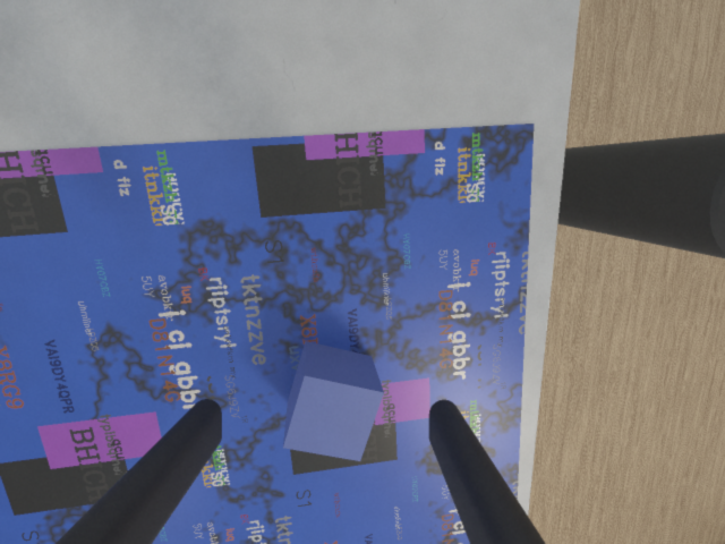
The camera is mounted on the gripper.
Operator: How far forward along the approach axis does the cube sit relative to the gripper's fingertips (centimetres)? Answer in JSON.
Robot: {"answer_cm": 6.7}
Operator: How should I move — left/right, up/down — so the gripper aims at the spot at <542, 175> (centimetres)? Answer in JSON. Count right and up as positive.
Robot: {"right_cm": 13.5, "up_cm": 11.8}
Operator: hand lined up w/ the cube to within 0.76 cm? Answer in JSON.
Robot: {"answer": false}
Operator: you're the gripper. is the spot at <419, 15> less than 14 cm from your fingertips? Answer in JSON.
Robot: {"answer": false}
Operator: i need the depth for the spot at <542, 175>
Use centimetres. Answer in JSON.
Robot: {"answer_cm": 26.0}
